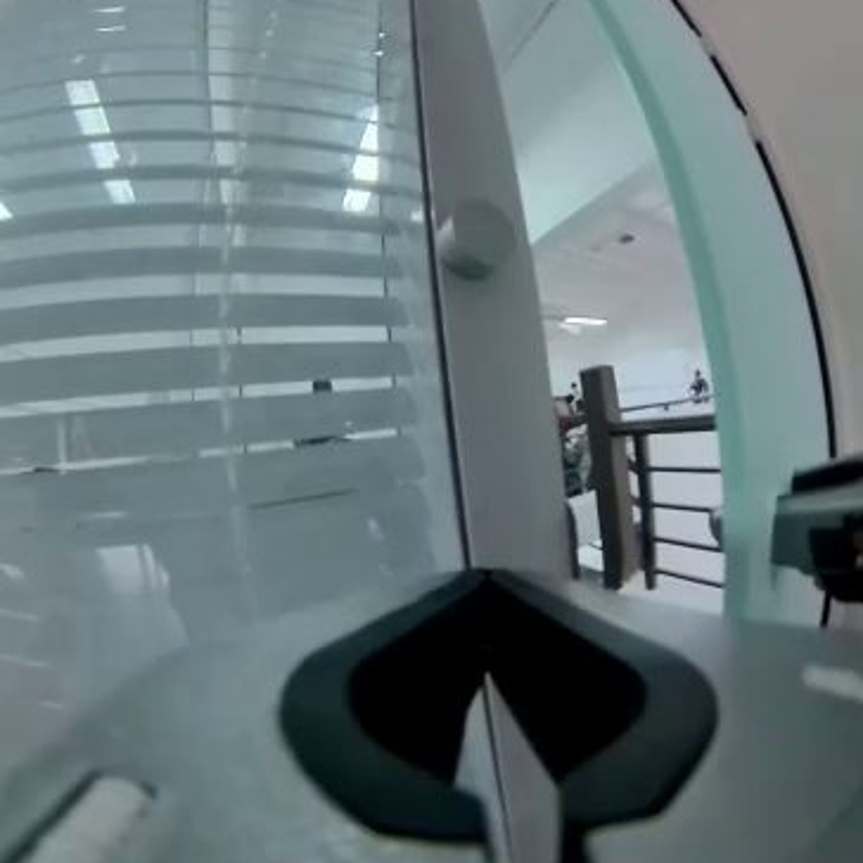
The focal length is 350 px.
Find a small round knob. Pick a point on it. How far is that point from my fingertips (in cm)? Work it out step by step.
Where the fingertips would meet: at (492, 559), depth ≈ 11.0 cm
Small round knob: at (472, 238), depth ≈ 12.4 cm
Ahead = object depth − fingertip depth = 12.4 − 11.0 = 1.4 cm
Right of the fingertips ≈ -0.6 cm
Down from the fingertips ≈ -11.1 cm
Total distance = √(ahead² + right² + down²) = √(1.4² + (-0.6)² + (-11.1)²) = 11.2 cm
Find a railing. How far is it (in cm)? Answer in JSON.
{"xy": [608, 482], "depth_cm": 163.7}
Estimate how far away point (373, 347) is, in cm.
12.8
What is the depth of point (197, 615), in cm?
9.0
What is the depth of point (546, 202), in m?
1.880
